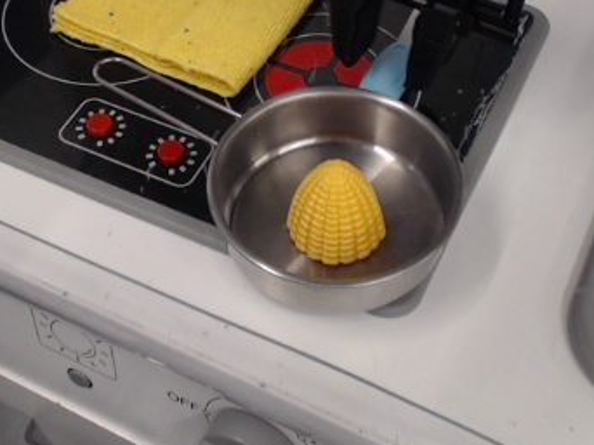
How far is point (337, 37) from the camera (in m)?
0.46
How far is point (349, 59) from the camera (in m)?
0.47
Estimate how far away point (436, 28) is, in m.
0.43
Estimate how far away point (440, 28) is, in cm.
42.6
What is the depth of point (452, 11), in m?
0.42
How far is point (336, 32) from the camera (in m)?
0.46
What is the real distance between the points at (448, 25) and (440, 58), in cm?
1.8
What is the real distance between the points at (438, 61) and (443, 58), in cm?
0.3
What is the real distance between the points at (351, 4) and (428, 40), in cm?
3.5
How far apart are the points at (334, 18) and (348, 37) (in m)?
0.01
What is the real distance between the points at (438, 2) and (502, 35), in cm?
2.9
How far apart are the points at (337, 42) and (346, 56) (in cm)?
0.8
